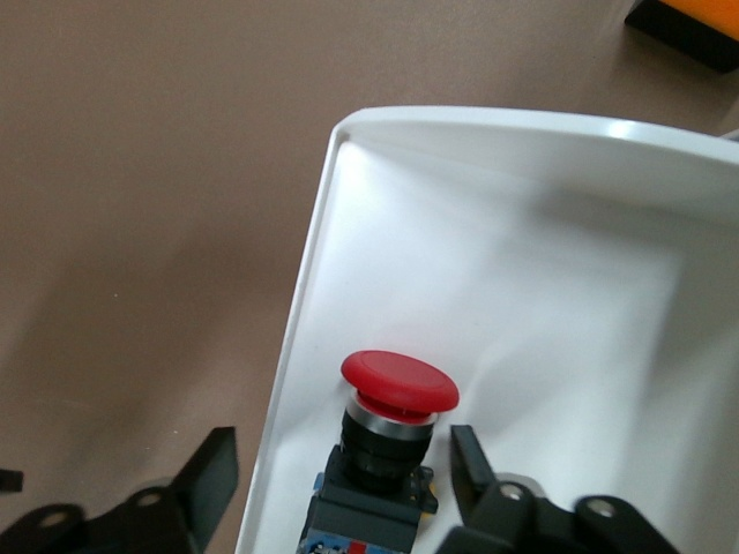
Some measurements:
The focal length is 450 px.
am i left of the button at x=397, y=429
Write 1 for yes and 0 for no.
1
In this camera frame, is the button at x=397, y=429 above or below where the gripper is pointing, i.e. should it move up or down?
Should be up.
